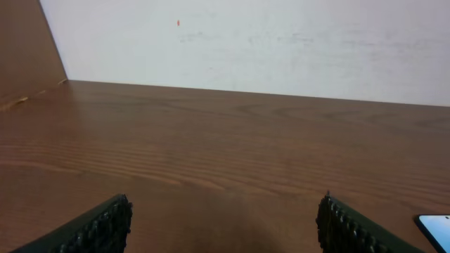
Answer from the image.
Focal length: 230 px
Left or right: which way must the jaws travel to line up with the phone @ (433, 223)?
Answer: right
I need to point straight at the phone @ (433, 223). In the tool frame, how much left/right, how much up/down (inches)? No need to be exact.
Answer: 10 inches right, then 6 inches down
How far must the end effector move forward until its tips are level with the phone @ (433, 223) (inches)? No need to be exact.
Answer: ~5 inches
